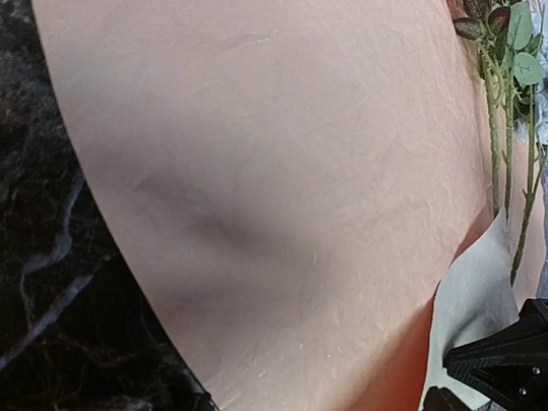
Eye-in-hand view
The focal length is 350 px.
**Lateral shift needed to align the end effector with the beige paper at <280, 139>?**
0.6in to the left

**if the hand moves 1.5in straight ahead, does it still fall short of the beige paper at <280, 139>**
yes

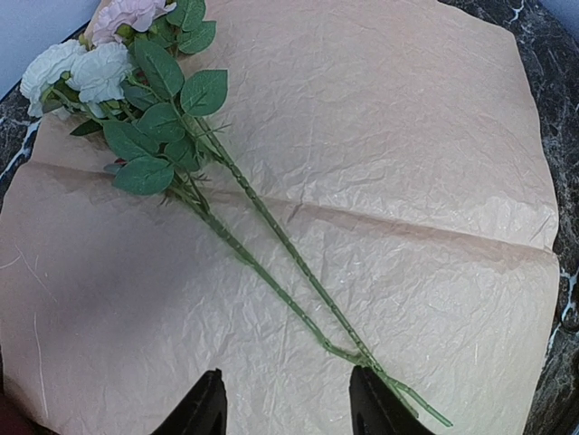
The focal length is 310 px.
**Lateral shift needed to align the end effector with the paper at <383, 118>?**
3.3in to the right

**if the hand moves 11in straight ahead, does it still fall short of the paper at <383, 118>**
no

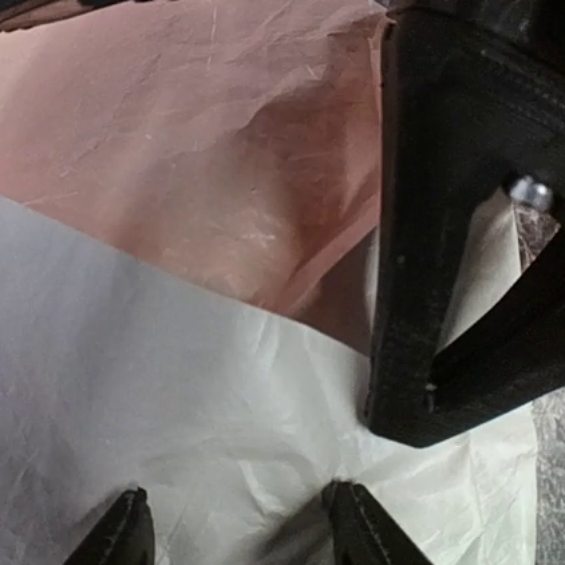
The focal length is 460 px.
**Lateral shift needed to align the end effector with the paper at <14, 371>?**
2.6in to the left

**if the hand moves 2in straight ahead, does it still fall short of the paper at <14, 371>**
no

